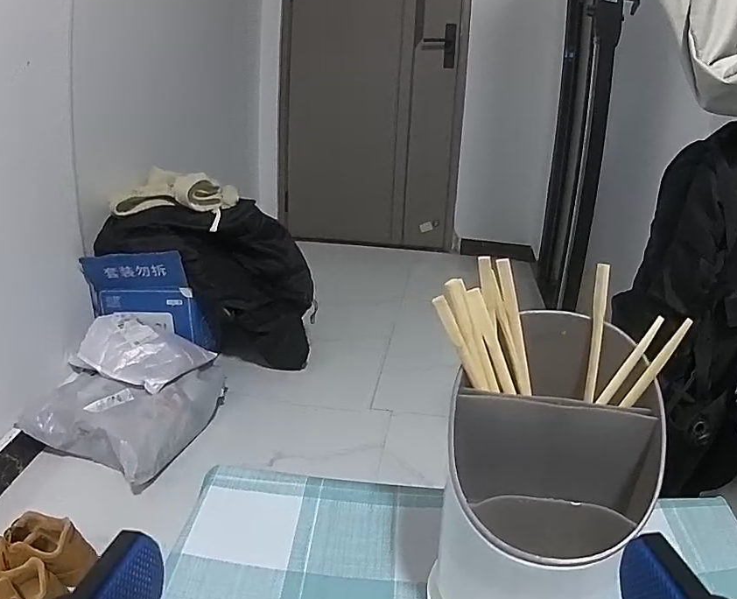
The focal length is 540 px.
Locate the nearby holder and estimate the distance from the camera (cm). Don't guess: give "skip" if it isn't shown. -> <543, 537>, 22cm
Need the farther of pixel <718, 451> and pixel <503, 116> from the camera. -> Pixel <503, 116>.
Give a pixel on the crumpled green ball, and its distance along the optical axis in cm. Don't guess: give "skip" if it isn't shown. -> skip
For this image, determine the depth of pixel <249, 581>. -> About 30cm.
